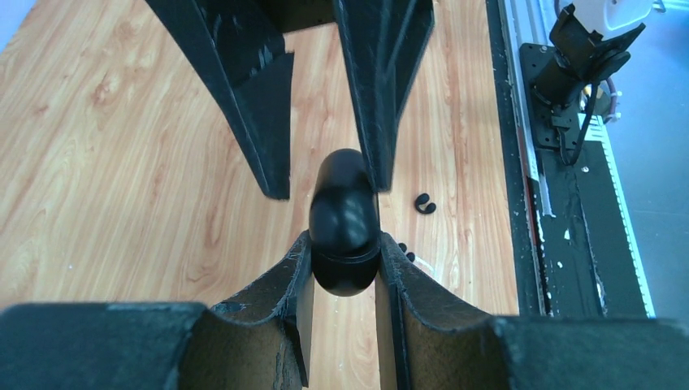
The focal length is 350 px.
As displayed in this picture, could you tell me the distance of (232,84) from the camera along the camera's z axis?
118 mm

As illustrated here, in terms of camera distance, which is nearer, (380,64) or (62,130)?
(380,64)

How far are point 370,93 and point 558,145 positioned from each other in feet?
1.585

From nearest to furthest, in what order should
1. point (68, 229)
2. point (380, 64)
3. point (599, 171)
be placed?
point (380, 64)
point (68, 229)
point (599, 171)

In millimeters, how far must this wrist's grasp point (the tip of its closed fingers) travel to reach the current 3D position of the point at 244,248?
283

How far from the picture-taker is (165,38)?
51.7 cm

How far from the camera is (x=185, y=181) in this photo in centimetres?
42.9

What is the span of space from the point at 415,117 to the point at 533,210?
20.3cm

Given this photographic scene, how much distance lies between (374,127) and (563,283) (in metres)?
0.415

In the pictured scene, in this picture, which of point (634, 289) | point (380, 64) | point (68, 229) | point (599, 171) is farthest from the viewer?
point (599, 171)

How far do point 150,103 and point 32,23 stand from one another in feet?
0.757

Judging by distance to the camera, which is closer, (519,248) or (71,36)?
(519,248)

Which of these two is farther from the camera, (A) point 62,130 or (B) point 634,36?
(A) point 62,130

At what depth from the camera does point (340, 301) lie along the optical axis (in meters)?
0.389

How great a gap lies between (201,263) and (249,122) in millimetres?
312

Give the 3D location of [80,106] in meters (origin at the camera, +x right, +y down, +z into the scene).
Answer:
(-0.356, -0.122, 0.457)

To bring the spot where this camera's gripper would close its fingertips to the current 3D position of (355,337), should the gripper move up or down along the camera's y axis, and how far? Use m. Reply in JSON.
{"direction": "down", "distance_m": 0.131}

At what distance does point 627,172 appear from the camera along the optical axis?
494 mm

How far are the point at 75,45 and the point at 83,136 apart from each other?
6.29 inches

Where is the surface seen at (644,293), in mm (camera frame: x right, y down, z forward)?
(356, 116, 421)

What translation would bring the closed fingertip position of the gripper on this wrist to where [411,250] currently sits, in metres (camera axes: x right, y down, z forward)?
(0.074, 0.045, 0.270)

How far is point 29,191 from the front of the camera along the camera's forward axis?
405mm

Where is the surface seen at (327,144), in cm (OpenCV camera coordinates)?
(-3.1, -7.2, 46.8)

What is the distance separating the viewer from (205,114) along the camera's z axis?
18.50 inches

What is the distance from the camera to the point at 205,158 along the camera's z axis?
444mm

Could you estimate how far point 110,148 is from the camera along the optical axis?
1.435 feet

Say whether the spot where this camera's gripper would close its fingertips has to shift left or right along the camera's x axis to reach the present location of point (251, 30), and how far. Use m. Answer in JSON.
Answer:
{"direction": "left", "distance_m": 0.037}
